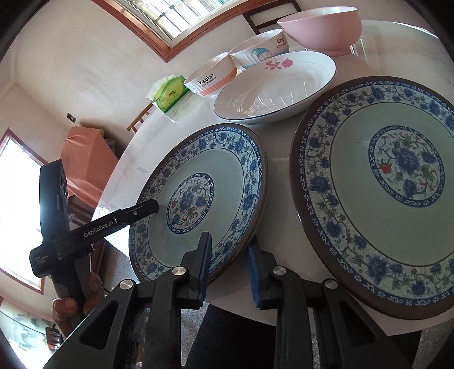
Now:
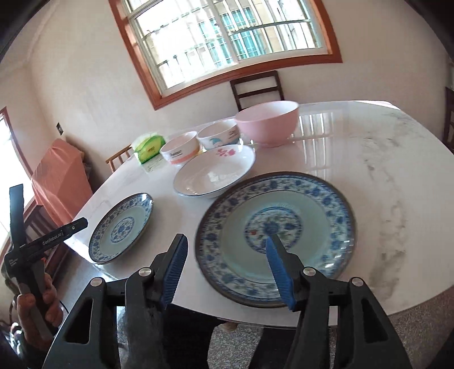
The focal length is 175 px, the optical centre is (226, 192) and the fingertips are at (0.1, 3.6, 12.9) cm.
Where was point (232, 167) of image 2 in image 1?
[296, 80]
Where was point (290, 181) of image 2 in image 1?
[398, 90]
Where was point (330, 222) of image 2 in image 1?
out of view
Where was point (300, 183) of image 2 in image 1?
[411, 94]
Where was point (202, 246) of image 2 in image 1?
[311, 205]
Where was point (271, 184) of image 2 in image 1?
[374, 93]
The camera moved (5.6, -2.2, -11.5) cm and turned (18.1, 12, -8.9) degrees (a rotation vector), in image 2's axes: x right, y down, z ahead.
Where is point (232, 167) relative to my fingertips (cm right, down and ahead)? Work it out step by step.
Same point in image 1: (296, 80)
Lens distortion: too large to triangulate
Depth ≈ 37.1 cm
Right of the camera ≈ 1.4 cm
Down from the camera ≈ -5.4 cm
From the fingertips = (right, down, depth) - fingertips = (1.4, -5.4, 37.1) - (0.1, 3.6, 12.9) = (1.3, -9.0, 24.2) cm
Would the fingertips close on that exact spot? no
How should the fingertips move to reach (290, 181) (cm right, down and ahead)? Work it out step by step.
Same point in image 1: (398, 90)
Lens distortion: too large to triangulate
Depth ≈ 25.0 cm
Right of the camera ≈ 9.7 cm
Down from the camera ≈ -1.6 cm
From the fingertips = (right, down, depth) - fingertips = (9.7, -1.6, 25.0) - (0.1, 3.6, 12.9) = (9.6, -5.2, 12.1) cm
Would the fingertips close on that exact spot? no
